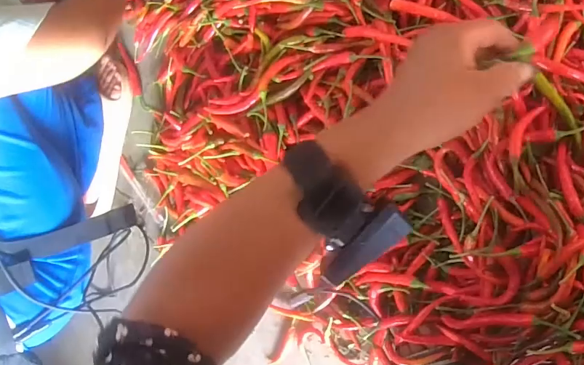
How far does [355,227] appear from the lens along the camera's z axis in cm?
28.7

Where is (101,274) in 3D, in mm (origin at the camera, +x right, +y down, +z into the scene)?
(-301, 117, 634)

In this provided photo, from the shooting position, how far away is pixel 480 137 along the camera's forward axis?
385 millimetres

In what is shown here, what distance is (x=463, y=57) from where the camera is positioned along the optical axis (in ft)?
0.86

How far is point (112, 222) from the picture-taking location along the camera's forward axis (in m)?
0.57

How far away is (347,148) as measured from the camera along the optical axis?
270 millimetres

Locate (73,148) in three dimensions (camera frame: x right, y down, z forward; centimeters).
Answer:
(-31.5, -6.2, 57.9)

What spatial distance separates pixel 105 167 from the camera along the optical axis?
26.22 inches

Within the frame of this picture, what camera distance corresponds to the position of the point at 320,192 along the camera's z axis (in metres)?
0.26

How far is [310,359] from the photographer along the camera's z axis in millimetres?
538

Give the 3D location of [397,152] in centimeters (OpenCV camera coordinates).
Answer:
(6.3, -1.8, 26.7)

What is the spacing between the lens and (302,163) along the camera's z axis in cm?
26.7
